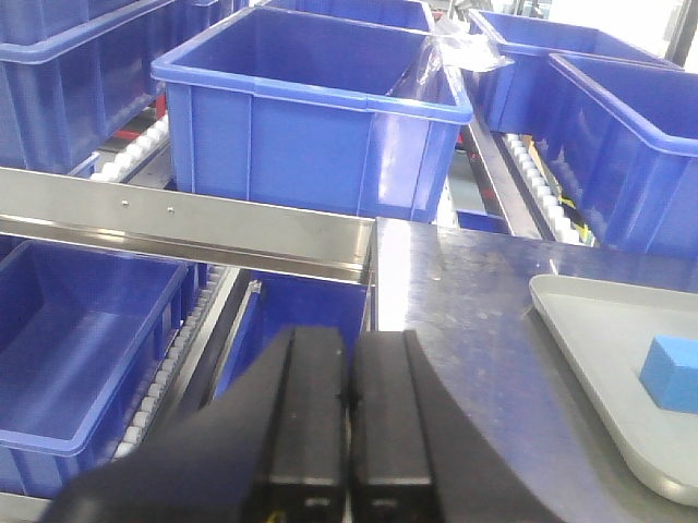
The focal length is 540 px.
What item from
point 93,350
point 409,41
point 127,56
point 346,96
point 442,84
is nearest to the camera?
point 346,96

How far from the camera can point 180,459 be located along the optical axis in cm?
6.8

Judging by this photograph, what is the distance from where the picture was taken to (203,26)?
1185 millimetres

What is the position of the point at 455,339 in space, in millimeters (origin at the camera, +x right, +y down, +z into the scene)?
(91, 78, 418)

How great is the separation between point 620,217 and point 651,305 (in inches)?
7.95

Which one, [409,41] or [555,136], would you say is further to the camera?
[409,41]

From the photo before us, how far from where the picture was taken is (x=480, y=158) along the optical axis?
90.9cm

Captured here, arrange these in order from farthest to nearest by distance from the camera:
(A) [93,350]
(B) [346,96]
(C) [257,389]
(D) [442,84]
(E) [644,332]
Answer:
(A) [93,350], (D) [442,84], (B) [346,96], (E) [644,332], (C) [257,389]

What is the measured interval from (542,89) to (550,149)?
0.15 meters

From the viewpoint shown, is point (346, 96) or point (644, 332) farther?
point (346, 96)

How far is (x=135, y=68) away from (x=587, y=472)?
0.87m

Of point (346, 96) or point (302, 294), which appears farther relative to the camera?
point (302, 294)

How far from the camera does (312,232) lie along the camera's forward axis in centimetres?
66.7

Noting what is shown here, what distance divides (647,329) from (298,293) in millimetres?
855

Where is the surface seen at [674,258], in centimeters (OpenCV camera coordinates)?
(38.1, 2.2, 61.5)

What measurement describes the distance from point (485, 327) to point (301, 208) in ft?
0.99

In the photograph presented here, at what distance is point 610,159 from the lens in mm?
699

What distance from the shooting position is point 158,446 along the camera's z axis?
7.1 cm

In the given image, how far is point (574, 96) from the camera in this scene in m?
0.85

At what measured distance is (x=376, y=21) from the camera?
1.24m

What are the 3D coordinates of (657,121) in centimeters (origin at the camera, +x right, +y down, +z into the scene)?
(58.3, -21.7, 99.4)

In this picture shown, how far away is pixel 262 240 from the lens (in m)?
0.68

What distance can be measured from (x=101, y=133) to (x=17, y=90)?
182 millimetres
